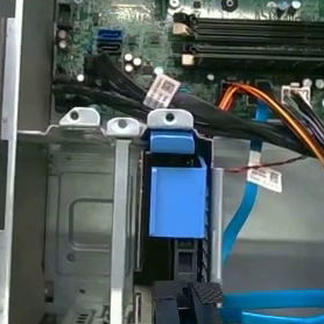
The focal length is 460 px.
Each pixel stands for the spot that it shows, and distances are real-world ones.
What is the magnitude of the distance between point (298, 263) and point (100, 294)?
0.142m

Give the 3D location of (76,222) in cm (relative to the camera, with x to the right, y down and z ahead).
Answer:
(-6.1, 4.2, 33.1)

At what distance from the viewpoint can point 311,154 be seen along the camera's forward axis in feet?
0.881

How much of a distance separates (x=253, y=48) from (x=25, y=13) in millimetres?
183

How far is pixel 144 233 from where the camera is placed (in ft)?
0.586

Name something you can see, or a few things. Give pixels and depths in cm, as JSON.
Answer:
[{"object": "disk", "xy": [175, 203], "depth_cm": 17.5}]

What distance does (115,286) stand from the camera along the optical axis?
0.178 metres

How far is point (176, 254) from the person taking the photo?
17.9 cm

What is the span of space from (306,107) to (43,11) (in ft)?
0.548

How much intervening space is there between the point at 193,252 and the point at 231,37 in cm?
17.8

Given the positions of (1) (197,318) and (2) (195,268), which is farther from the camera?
(2) (195,268)

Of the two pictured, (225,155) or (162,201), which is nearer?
(162,201)

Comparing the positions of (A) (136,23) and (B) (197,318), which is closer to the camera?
(B) (197,318)

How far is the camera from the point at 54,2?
304mm

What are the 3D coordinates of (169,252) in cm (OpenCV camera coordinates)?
(0.3, 3.4, 18.0)

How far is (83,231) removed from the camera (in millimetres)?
331

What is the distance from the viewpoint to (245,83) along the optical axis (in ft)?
1.001

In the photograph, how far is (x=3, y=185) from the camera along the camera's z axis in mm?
164
